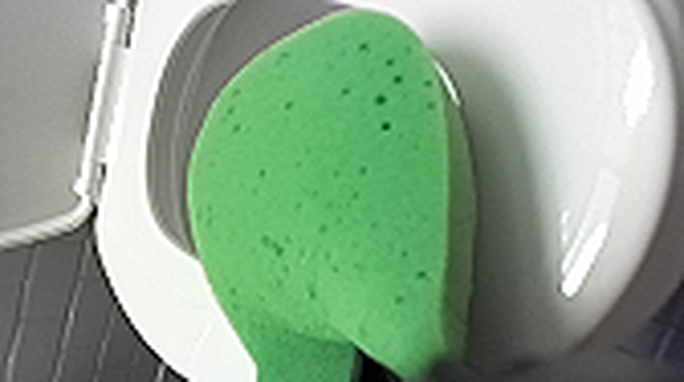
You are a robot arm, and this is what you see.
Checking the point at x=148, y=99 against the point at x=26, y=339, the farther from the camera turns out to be the point at x=26, y=339.
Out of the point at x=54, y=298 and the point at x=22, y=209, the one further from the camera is the point at x=54, y=298.
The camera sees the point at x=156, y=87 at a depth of 349mm.
